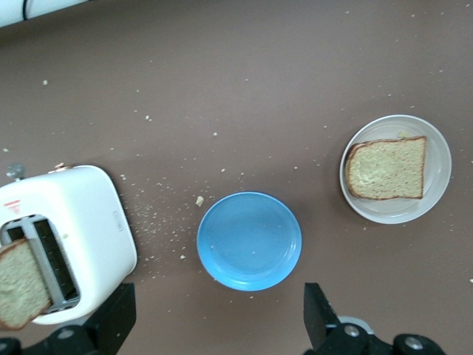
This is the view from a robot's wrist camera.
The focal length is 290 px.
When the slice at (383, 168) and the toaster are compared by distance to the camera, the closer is the toaster.
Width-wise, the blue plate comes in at 19.8 cm.
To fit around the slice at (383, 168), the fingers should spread 14.3 cm.
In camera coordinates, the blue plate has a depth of 55.7 cm.
